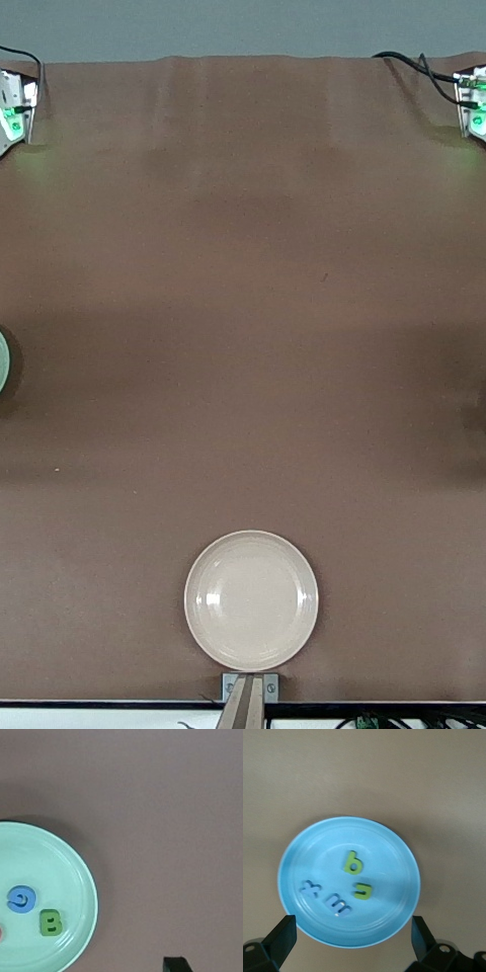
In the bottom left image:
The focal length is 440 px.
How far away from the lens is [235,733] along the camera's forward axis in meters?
0.468

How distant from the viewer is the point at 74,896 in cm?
49.8

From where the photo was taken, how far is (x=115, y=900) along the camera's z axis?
1.686 ft

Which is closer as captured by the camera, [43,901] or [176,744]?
[176,744]

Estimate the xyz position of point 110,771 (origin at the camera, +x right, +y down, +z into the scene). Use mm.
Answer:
(-12, -85, 462)

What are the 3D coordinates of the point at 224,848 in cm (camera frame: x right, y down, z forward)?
(11.4, -0.3, 51.1)

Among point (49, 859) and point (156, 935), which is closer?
point (49, 859)

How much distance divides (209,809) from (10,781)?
21.9 centimetres

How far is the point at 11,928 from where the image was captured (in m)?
0.502

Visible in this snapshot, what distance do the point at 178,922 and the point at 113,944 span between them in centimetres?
8.1

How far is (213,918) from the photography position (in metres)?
0.539

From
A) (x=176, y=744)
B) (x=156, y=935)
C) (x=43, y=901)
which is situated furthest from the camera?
(x=156, y=935)

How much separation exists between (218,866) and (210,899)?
41 mm

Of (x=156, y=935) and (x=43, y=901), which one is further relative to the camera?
(x=156, y=935)

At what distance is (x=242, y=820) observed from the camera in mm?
503

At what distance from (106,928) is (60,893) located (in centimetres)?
7.2

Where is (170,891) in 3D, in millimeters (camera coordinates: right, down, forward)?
(54, 46, 520)

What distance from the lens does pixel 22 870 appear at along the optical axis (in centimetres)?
48.1

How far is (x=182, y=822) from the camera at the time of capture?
1.619ft

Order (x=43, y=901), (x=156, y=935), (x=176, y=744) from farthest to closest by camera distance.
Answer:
(x=156, y=935), (x=43, y=901), (x=176, y=744)

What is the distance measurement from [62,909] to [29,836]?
3.76 inches

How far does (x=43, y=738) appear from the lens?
44.0 centimetres

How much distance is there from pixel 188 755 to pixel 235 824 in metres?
0.096
